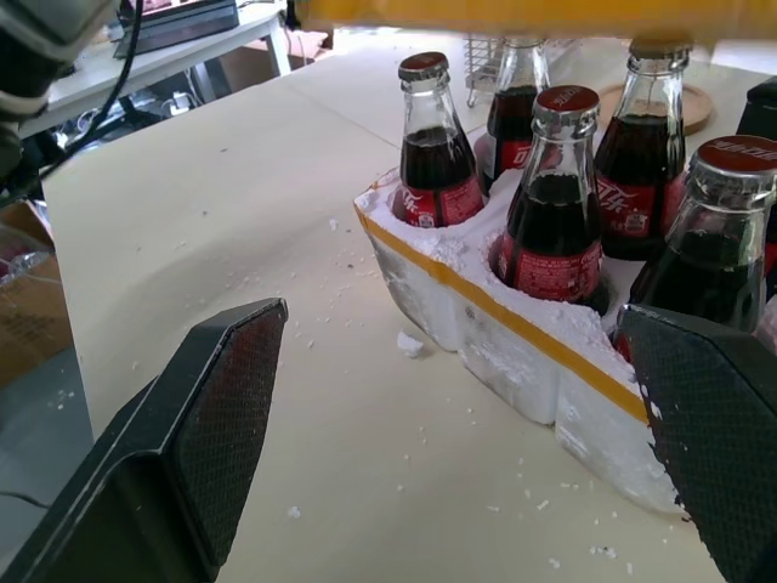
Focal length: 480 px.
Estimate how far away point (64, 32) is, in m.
0.25
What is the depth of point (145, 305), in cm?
45.3
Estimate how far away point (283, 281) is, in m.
0.44
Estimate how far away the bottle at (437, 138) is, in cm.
27.0
